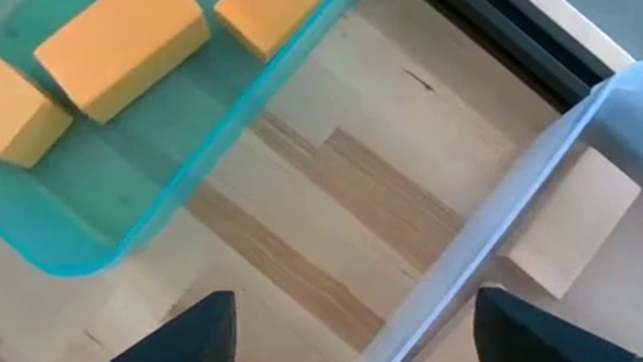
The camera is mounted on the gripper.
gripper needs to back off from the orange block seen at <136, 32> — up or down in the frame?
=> down
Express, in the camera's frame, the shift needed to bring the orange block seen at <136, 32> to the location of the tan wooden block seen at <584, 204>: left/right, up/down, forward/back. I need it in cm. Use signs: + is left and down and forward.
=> -18.4, 6.6, 2.3
